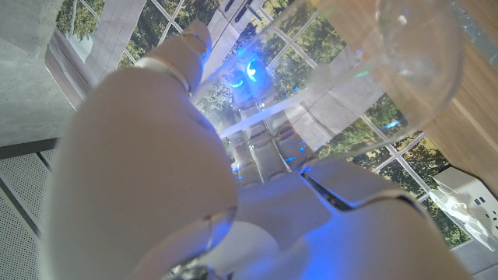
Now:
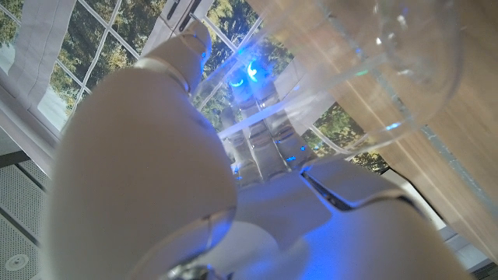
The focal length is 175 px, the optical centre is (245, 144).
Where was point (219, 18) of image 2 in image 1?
[274, 8]
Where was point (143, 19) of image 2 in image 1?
[203, 11]
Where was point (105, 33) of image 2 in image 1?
[168, 25]
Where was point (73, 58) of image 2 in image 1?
[138, 48]
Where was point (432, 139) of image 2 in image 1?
out of view
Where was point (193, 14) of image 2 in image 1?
[249, 5]
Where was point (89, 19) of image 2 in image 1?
[156, 13]
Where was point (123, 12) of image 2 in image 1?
[186, 7]
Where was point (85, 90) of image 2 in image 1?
hidden
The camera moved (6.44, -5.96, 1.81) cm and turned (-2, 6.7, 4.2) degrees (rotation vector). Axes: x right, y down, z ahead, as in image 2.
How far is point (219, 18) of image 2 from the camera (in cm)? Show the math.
In image 1: (274, 8)
Lens distortion: small, but non-square pixels can throw off triangulation
Estimated depth ≈ 44.2 cm
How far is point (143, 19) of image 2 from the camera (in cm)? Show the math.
In image 1: (203, 11)
Lens distortion: small, but non-square pixels can throw off triangulation
Estimated depth ≈ 47.8 cm
